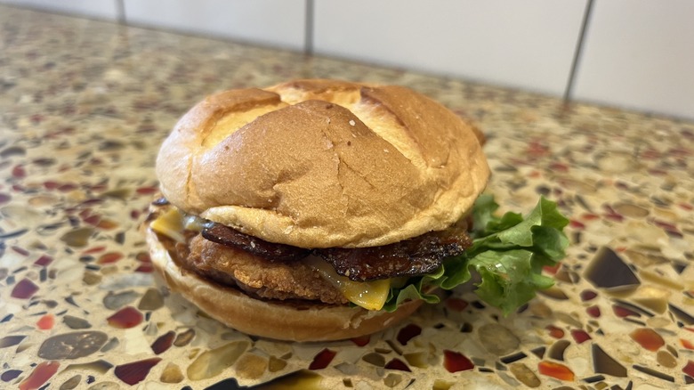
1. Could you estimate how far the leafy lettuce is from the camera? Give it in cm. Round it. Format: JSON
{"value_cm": 29}
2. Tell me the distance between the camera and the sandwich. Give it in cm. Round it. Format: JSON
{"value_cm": 26}
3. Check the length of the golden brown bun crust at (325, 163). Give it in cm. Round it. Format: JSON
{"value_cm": 11}
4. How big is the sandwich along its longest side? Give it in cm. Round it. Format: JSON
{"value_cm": 14}
